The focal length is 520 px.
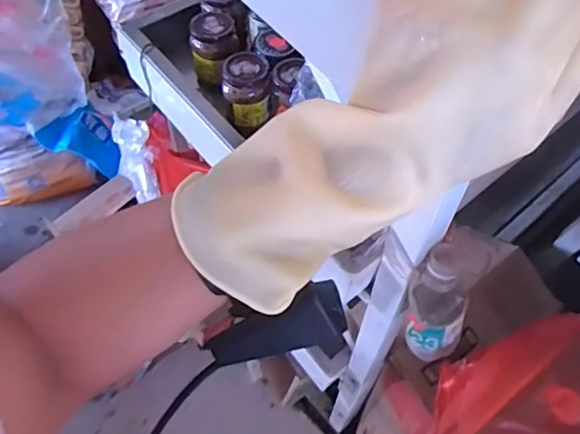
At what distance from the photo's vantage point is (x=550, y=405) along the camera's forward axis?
0.526 m

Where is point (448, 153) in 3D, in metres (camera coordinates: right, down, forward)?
(0.072, -0.029, 0.228)

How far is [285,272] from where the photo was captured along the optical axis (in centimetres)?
25.7

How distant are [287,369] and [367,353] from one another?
0.689 m

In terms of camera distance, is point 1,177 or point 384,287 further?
point 1,177

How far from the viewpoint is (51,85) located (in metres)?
1.611

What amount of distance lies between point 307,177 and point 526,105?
0.337ft

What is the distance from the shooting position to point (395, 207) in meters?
0.246

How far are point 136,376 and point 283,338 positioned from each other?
4.587 ft

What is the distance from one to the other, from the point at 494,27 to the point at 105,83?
71.89 inches

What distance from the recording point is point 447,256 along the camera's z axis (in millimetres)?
496

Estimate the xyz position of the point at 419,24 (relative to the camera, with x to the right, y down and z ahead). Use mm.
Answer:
(57, -84, 215)

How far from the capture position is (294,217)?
0.245 metres

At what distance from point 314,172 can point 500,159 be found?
0.086 m

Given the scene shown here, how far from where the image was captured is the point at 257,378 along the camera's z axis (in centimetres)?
142.1

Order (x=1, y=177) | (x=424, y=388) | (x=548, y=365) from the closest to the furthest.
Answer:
(x=548, y=365)
(x=424, y=388)
(x=1, y=177)

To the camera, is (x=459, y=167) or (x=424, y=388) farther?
(x=424, y=388)

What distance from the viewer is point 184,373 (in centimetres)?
150.1

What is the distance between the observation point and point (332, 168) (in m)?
0.247

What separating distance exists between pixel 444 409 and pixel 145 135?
57.4 centimetres

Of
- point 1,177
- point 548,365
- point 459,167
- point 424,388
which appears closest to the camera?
point 459,167

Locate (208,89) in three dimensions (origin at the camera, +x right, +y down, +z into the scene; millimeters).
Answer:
(-123, -200, 799)
